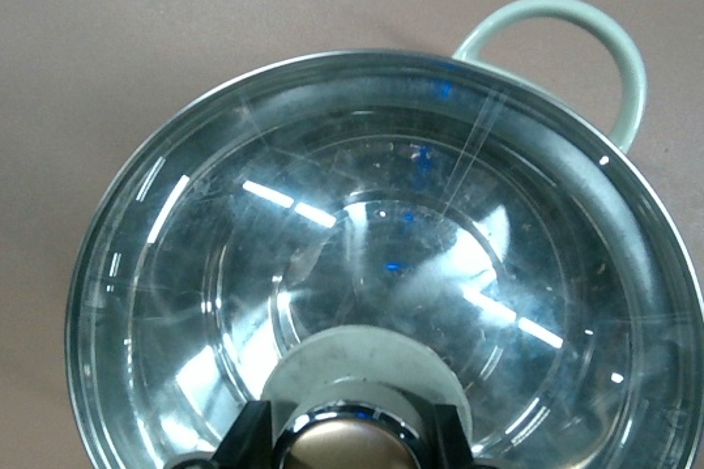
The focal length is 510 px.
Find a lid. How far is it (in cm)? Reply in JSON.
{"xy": [414, 196], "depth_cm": 24.4}
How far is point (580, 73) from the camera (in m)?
0.286
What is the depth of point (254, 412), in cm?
14.9
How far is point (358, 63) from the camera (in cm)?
16.7
